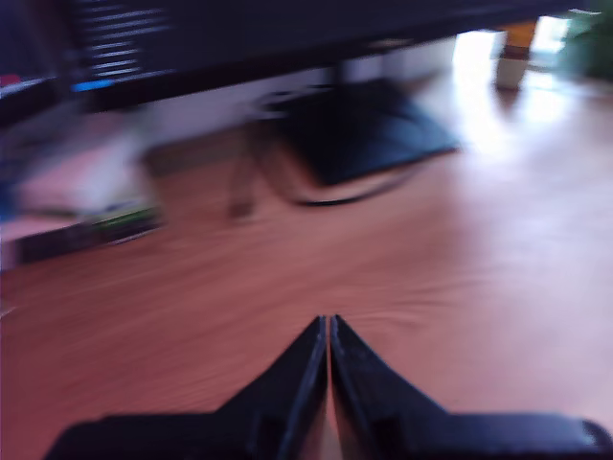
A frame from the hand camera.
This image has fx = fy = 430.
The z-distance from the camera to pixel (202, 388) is 11.3 in.
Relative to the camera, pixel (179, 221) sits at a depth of 16.2 in.
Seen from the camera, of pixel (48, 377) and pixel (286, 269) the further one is pixel (286, 269).
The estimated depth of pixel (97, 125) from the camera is 16.4 in.
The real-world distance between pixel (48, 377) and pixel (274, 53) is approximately 12.0 in.
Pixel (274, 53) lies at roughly 14.9 in from the camera.
